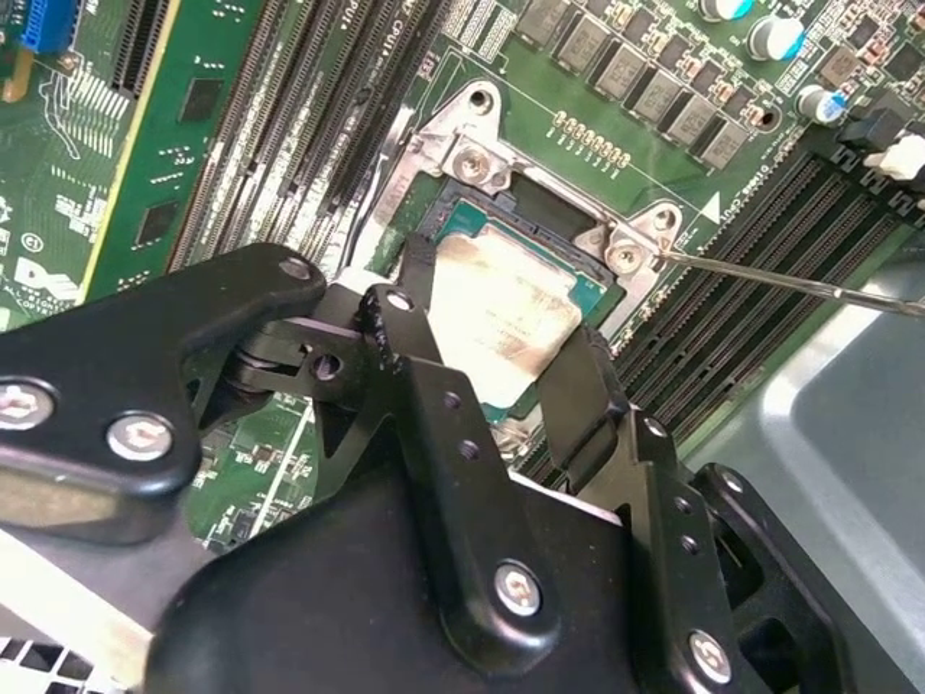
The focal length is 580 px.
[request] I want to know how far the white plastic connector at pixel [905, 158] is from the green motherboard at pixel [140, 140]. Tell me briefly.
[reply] Around 6.2 inches.
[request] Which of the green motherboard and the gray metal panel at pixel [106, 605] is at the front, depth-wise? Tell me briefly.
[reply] That's the gray metal panel.
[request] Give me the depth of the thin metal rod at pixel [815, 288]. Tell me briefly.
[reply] Roughly 4.3 inches from the viewpoint.
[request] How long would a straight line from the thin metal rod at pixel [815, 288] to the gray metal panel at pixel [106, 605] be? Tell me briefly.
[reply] Just about 4.8 inches.
